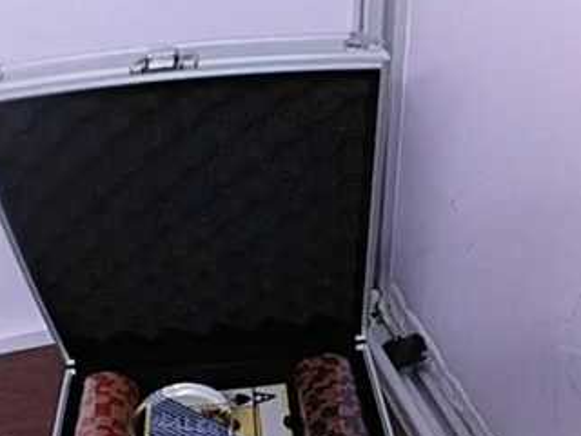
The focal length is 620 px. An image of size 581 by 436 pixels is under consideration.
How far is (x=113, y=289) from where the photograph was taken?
346 millimetres

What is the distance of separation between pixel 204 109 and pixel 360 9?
168 millimetres

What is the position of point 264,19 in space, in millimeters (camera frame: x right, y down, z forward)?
(-19, -129, 388)

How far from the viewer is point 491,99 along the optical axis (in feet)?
1.040

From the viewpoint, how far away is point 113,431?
33.7 cm

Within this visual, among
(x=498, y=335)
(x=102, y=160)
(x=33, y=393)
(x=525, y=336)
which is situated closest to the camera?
(x=102, y=160)

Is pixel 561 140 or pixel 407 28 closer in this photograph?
pixel 561 140

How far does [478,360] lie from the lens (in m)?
0.385

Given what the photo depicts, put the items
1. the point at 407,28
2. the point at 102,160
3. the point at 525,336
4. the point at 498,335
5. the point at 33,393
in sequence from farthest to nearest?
1. the point at 33,393
2. the point at 407,28
3. the point at 498,335
4. the point at 525,336
5. the point at 102,160

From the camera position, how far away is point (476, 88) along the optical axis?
330 millimetres

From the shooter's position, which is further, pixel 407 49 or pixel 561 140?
pixel 407 49

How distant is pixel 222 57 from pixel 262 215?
0.090m

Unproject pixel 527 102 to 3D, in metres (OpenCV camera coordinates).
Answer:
(0.115, -0.058, 0.284)

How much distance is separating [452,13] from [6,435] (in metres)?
0.400

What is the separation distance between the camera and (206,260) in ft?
1.114

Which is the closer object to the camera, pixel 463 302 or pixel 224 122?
pixel 224 122

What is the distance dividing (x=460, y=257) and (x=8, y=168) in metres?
0.276

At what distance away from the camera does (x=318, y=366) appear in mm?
371

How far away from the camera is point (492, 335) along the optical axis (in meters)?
0.364

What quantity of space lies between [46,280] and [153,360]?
9.2cm

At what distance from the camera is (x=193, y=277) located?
0.346m

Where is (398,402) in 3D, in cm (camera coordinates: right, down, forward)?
(7.5, 13.1, 41.9)

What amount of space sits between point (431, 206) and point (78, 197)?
235 mm
